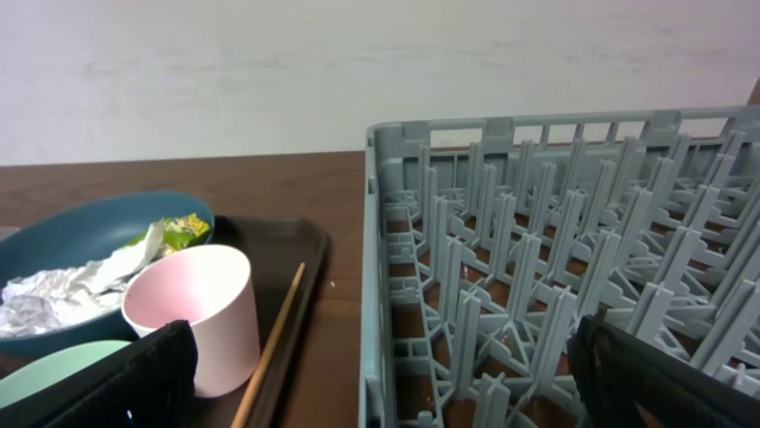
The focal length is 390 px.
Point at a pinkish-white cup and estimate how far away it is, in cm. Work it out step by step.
Position in the image: (194, 287)
Edge pixels: (159, 261), (257, 363)
Span in pixels = √((257 − 159)² + (363 − 261)²) = 141 px
Actual span ≈ 9.7 cm
Distance = focal length × actual span / span in pixels = 390 × 9.7 / 141 = 26.8 cm
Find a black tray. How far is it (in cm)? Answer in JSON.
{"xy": [280, 243], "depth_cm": 41.4}
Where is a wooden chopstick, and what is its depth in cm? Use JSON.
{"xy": [252, 391], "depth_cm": 26.1}
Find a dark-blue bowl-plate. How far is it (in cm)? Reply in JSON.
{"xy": [75, 238], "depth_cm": 39.3}
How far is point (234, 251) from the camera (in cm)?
26.3
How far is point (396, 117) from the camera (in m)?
0.59
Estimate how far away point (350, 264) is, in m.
0.38
